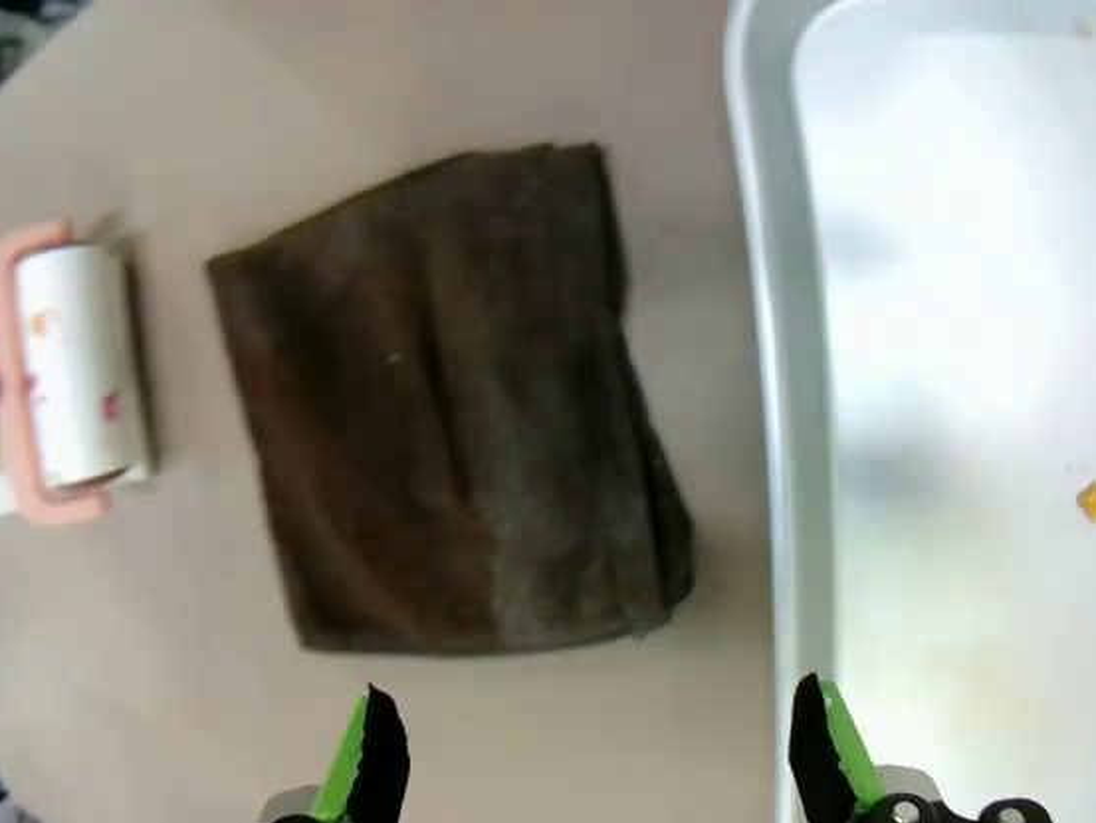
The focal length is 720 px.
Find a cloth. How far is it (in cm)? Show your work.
Pixel: (450, 395)
Opposite edges: (396, 178), (511, 653)
Apparent size = sqrt((511 - 396)**2 + (653 - 178)**2) = 489 px
Real size ~ 17.1 cm
Depth = focal length * real size / apparent size = 720 * 17.1 / 489 = 25.2 cm
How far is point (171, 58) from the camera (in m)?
0.258
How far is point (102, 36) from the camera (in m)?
0.271
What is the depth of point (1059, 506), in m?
0.182
